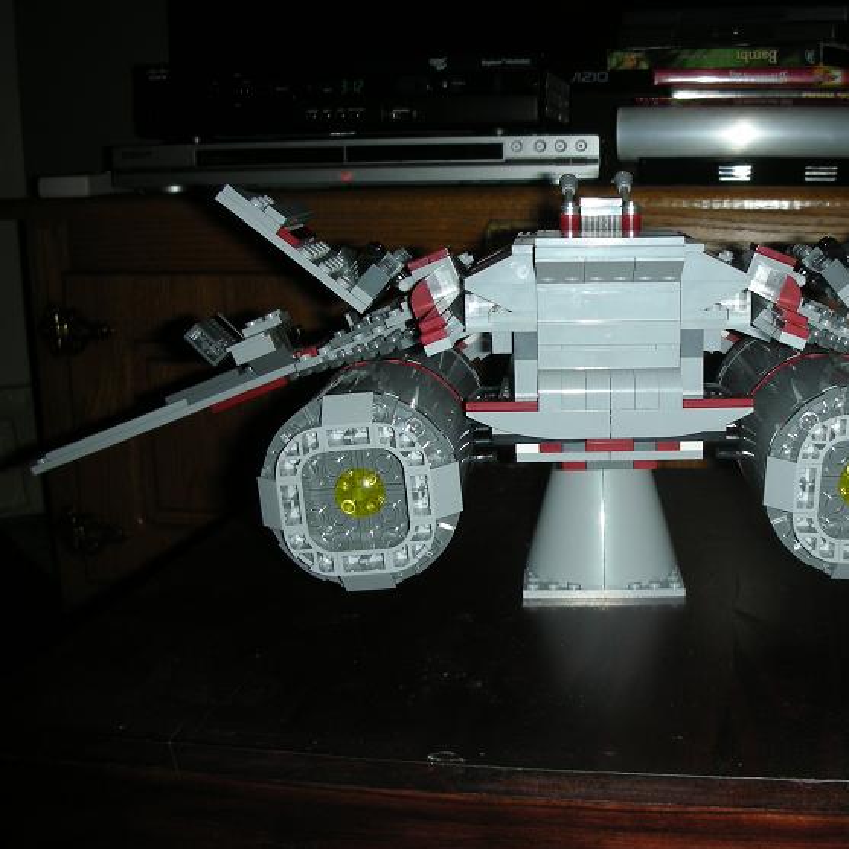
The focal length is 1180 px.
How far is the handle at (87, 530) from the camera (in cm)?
101.0
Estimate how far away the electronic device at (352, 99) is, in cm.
120.3
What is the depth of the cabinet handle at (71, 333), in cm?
97.0
